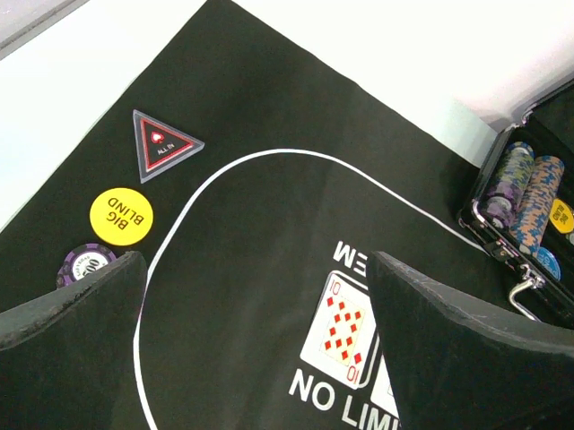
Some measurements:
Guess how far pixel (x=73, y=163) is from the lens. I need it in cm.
31.6 cm
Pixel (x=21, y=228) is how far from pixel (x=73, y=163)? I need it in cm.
6.9 cm
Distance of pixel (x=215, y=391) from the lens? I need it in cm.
29.9 cm
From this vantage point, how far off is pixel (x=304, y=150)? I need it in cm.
42.8 cm
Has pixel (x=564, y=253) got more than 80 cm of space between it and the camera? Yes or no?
no
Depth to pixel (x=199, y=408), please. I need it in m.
0.289 m
